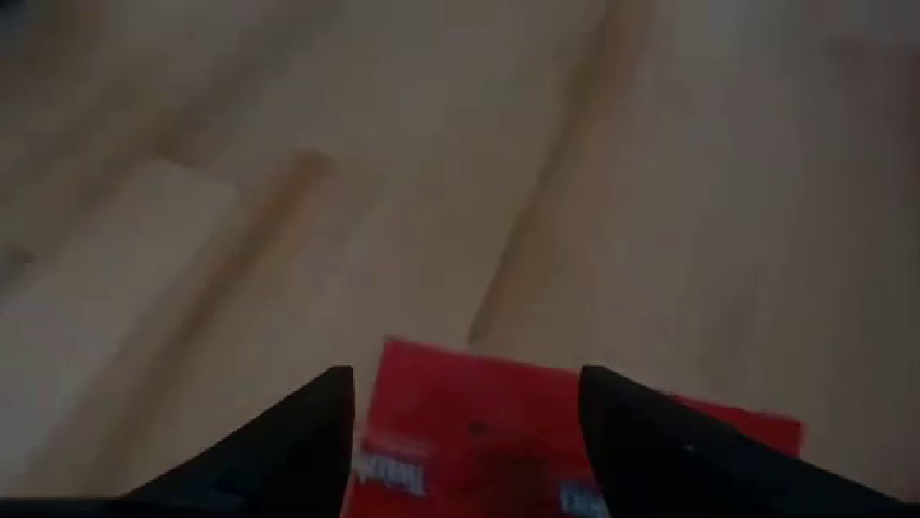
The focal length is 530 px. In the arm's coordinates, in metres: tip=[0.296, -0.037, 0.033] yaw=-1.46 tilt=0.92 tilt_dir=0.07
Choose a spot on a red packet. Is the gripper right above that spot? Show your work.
Red packet: at (475, 515)
Going straight down, the gripper lands at: (454, 449)
Gap right in the image ~ 0.005 m
Gap up in the image ~ -0.017 m
Image right, in the arm's axes = (cos(yaw), sin(yaw)) = (cos(-1.46), sin(-1.46)) = (0.111, -0.994)
Image up, in the arm's axes = (-sin(yaw), cos(yaw)) = (0.994, 0.111)
Move = gap right * image right + gap up * image up = 0.005 * (0.111, -0.994) + (-0.017) * (0.994, 0.111) = (-0.016, -0.007) m
New position = tip + move = (0.296, -0.037) + (-0.016, -0.007) = (0.280, -0.044) m
Distance to move = sqrt((-0.016)**2 + (-0.007)**2) = 0.017 m
Lined up (within 0.02 m)? 0.017 < 0.02, so yes
